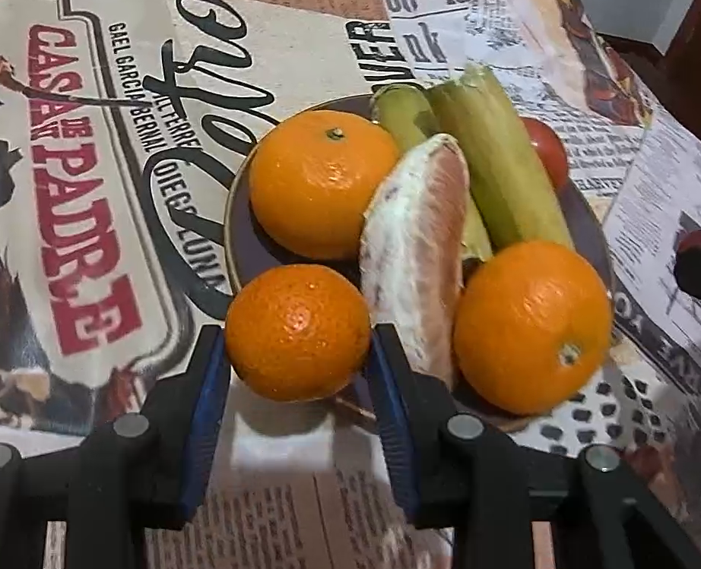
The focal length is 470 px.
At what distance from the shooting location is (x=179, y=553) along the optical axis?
14.0 centimetres

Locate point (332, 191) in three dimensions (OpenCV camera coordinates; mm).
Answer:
(-7, -35, 173)

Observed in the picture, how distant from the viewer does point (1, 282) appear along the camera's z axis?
6.44 inches

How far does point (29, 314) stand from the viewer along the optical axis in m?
0.162

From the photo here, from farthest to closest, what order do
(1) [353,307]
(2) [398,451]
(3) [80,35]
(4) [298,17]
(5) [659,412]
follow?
1. (4) [298,17]
2. (3) [80,35]
3. (5) [659,412]
4. (1) [353,307]
5. (2) [398,451]

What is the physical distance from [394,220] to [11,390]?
165 mm

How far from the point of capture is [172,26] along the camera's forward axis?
292mm

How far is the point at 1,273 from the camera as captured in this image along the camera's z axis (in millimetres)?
165

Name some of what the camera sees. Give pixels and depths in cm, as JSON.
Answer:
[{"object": "dark plate", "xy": [250, 251], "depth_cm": 19.4}, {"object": "small mandarin", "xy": [297, 331], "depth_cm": 10.6}]

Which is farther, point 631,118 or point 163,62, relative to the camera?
point 631,118

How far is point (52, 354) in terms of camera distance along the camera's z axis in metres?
0.160

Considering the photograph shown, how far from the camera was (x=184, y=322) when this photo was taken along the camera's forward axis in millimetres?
182

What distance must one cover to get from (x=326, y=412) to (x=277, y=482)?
3.4cm

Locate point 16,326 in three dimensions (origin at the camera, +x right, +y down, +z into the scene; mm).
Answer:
(-138, 23, 159)

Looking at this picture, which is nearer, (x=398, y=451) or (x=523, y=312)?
(x=398, y=451)

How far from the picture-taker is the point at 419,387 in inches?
3.82

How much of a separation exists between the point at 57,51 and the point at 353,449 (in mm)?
309

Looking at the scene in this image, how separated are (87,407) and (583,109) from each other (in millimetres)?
403
